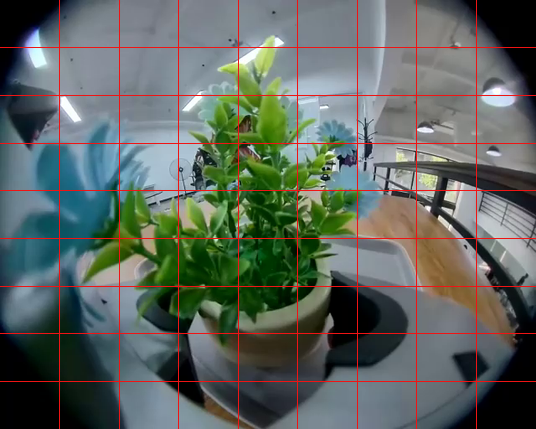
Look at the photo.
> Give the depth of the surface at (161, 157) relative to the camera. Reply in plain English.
3.67 metres, roughly.
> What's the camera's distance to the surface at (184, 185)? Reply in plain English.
4.44 metres from the camera.
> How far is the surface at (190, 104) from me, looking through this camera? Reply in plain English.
Roughly 2.54 metres from the viewpoint.
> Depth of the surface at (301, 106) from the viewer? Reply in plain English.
Estimated at 2.24 metres.
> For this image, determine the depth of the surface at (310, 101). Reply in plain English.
The camera is 2.11 metres from the surface at (310, 101).
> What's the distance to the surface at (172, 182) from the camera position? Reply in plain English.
The surface at (172, 182) sits about 4.20 metres away.
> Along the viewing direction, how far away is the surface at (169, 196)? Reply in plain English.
Approximately 4.21 metres.
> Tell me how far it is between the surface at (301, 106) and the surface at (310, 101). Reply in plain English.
It's about 0.20 metres.
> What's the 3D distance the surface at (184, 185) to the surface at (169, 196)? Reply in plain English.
0.73 metres
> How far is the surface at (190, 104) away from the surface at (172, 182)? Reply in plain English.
Looks like 2.88 metres.
